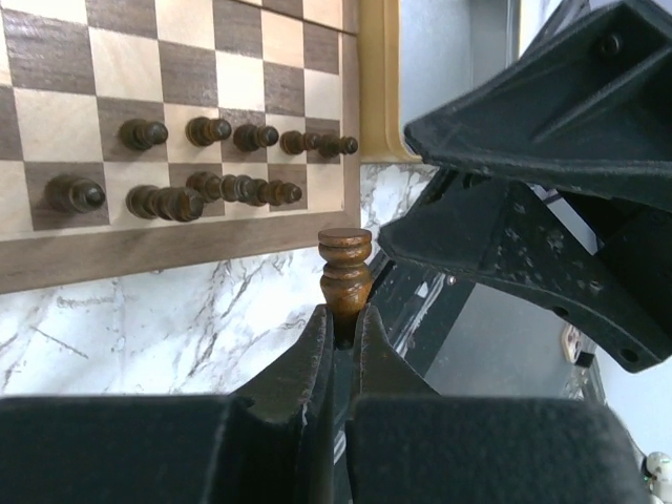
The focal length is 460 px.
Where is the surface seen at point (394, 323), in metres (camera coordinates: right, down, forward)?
(0.056, 0.068, 0.426)

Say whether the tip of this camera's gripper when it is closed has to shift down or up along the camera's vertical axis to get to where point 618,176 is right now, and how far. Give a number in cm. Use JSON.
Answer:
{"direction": "up", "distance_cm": 4.1}

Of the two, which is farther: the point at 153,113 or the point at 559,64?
the point at 153,113

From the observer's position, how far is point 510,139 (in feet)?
0.418

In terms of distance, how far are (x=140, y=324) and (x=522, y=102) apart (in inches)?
9.09

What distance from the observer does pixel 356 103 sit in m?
0.327

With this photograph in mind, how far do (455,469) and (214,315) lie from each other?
28.2cm

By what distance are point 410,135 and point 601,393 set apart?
37.13 inches

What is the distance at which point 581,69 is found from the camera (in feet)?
0.457

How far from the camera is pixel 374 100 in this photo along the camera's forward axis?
32.4cm

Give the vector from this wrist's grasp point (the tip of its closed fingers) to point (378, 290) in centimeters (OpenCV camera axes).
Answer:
(3.5, 1.4, 25.8)

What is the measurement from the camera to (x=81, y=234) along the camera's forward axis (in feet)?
0.719

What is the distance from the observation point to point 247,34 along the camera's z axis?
26.3 cm

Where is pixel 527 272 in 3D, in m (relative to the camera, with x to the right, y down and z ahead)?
(0.076, 0.008, 0.175)

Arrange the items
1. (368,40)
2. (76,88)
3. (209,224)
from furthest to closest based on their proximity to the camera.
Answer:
(368,40) → (209,224) → (76,88)

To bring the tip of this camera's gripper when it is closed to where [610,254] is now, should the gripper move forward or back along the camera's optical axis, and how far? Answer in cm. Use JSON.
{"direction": "forward", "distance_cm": 2.8}

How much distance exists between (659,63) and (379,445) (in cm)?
14.8

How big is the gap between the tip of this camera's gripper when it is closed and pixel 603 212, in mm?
118

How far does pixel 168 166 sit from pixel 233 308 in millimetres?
105

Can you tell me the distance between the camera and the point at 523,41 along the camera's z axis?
53.8cm

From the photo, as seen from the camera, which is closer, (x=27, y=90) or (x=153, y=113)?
(x=27, y=90)

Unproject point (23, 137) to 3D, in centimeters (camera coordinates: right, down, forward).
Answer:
(-13.1, -4.8, 20.1)

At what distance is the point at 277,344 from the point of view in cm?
33.5

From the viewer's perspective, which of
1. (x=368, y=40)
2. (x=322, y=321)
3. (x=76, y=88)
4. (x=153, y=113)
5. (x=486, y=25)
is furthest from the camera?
(x=486, y=25)

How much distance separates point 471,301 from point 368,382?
459 mm

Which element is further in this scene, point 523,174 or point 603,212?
point 603,212

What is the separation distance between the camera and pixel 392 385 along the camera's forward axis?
8.2 cm
